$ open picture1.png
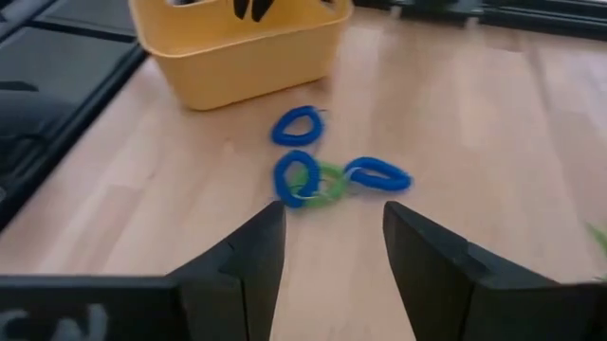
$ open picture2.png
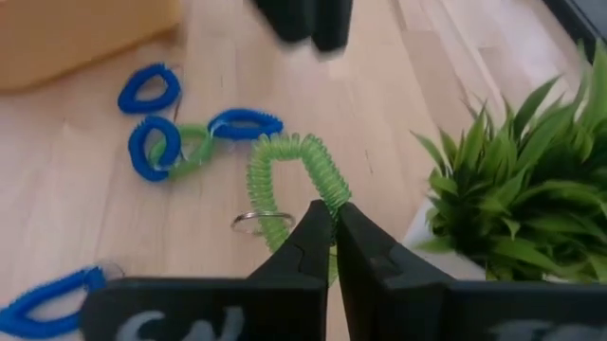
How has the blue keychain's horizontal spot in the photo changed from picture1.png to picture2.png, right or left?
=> Left
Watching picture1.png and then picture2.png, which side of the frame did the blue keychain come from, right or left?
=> Right
